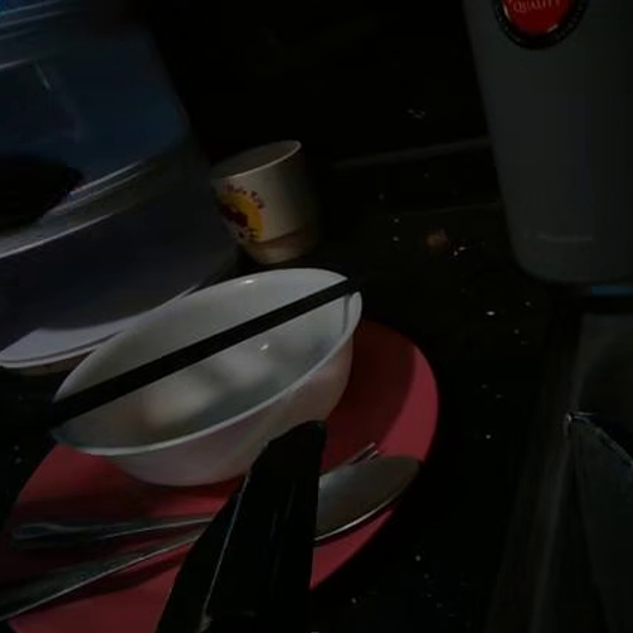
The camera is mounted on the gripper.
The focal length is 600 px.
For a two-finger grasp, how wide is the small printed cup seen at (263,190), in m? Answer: 0.076
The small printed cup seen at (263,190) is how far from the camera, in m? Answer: 0.464
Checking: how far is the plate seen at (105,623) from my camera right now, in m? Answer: 0.221
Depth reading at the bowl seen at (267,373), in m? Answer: 0.333
